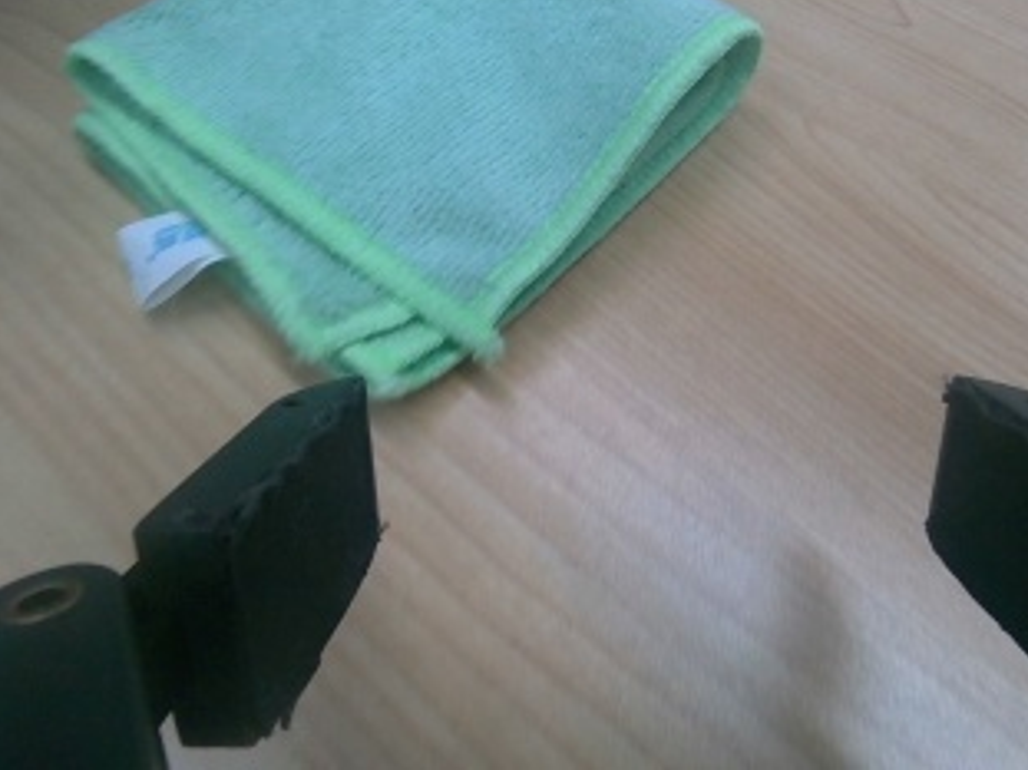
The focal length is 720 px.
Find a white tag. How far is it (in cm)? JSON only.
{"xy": [170, 249], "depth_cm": 15.2}
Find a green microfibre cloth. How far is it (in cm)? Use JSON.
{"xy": [408, 133], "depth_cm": 16.3}
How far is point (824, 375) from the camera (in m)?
0.152
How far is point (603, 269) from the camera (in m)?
0.165
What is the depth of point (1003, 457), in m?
0.083
